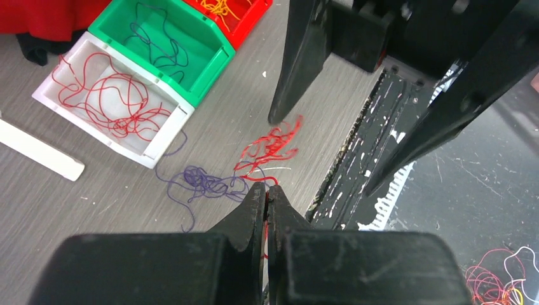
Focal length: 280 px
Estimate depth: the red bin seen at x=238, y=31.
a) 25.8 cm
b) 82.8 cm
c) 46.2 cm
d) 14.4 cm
c
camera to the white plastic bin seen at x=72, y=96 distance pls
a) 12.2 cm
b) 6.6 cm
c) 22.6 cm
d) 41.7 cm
d
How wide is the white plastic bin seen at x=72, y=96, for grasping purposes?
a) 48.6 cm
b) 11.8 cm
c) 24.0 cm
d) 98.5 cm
b
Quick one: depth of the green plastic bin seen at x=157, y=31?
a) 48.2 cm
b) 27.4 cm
a
